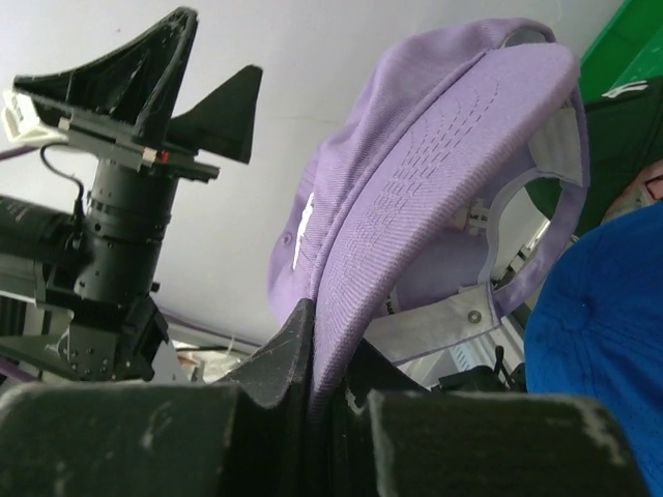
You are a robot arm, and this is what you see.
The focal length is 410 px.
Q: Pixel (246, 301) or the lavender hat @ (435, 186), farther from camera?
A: Looking at pixel (246, 301) and the lavender hat @ (435, 186), the one further back is pixel (246, 301).
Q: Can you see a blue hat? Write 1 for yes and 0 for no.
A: 1
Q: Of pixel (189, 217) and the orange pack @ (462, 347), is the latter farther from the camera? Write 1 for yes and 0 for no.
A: I can't answer that: there isn't an orange pack in the photo.
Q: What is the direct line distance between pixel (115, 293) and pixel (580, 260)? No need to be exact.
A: Going straight from pixel (115, 293) to pixel (580, 260) covers 32 centimeters.
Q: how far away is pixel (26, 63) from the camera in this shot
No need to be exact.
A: Relative to the camera, pixel (26, 63) sits at a depth of 53 centimeters.
